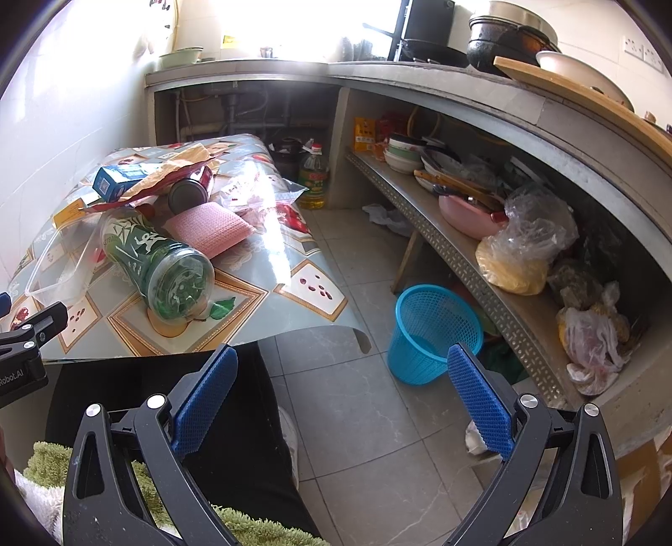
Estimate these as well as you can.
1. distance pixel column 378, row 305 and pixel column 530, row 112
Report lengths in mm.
763 millimeters
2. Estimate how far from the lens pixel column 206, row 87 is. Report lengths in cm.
91.6 centimeters
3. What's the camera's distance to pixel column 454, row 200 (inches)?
23.7 inches
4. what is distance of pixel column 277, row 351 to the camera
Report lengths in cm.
72.1 centimeters
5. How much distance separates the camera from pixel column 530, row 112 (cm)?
26.3 centimeters
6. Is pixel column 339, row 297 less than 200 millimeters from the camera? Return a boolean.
false
